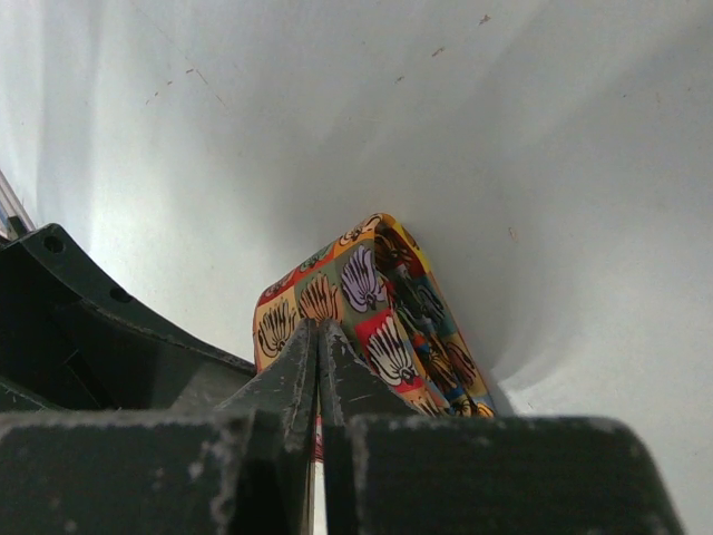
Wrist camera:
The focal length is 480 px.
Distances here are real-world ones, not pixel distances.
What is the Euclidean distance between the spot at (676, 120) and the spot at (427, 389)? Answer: 8.9 cm
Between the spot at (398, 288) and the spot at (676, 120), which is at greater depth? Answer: The spot at (398, 288)
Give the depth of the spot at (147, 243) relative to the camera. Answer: 29.8 cm
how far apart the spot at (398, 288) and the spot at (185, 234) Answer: 15.6 cm
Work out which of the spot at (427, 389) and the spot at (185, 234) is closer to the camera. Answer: The spot at (427, 389)
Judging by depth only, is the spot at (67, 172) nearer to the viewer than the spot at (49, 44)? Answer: No
